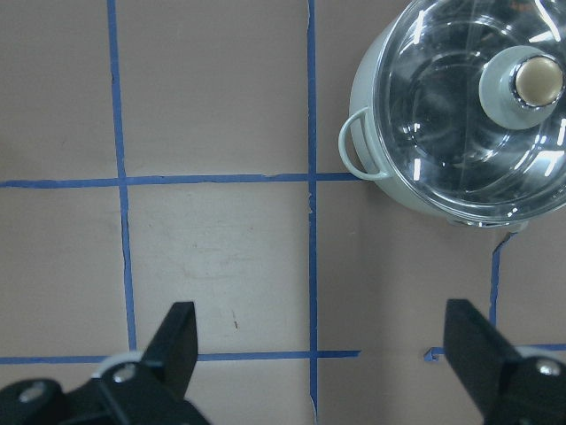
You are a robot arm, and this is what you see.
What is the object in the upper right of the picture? It is a pale pot covered with a clear lid that has a round knob.
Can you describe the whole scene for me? The camera looks down on a brownish-grey surface marked with a grid of blue lines. A light-coloured pot with a transparent lid sits at the upper right, partly cut off by the edge of the picture. Two dark gripper fingers reach in from the bottom corners.
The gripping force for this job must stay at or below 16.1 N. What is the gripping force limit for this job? 16.1 N
From where the camera stands, is the point at (517,400) or the point at (62,169) closer? point at (517,400)
By how much does the camera's distance to the point at (337,266) exceed its distance to the lidded pot at (381,168)? Answer in cm. 13.2
What's the range from the camera to the point at (61,265)? Answer in cm. 53.8
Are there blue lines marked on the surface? Yes, blue lines form a grid across the surface.
